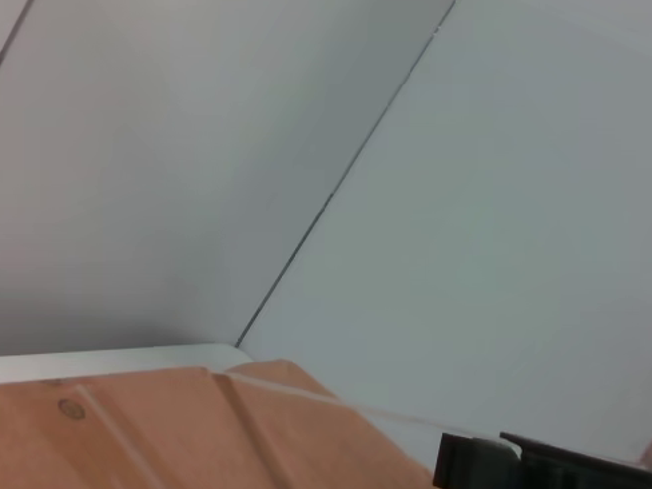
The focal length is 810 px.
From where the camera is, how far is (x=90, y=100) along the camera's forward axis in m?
0.651

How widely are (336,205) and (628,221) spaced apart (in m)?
0.299

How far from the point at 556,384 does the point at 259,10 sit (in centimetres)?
42.9

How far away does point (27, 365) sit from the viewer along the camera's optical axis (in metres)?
0.691

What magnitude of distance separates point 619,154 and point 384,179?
0.764 feet

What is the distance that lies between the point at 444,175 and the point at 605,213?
0.160m

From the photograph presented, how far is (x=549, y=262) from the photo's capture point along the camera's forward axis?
2.507ft

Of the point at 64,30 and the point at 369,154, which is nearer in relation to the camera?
the point at 64,30

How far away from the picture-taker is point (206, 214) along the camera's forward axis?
0.797m

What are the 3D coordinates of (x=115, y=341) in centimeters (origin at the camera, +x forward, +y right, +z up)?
(82.1, -21.2, -9.8)

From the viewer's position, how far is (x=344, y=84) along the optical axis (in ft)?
2.663

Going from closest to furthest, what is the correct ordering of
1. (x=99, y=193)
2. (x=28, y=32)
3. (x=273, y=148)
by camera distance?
1. (x=28, y=32)
2. (x=99, y=193)
3. (x=273, y=148)

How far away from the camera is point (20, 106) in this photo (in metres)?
0.616

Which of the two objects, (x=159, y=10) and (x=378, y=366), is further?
(x=378, y=366)

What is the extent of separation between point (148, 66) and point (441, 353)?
39.2 centimetres

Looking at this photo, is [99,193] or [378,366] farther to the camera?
[378,366]

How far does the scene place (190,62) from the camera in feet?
2.259

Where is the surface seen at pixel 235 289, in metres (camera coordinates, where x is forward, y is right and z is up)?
(0.885, -0.098, -0.049)

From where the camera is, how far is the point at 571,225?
2.482 ft

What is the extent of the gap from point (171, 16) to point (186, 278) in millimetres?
280

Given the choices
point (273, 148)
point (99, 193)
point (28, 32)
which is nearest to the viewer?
point (28, 32)

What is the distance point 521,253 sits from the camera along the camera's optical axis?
2.551 ft

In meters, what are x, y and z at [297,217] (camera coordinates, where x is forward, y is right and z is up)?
(0.877, -0.031, 0.030)
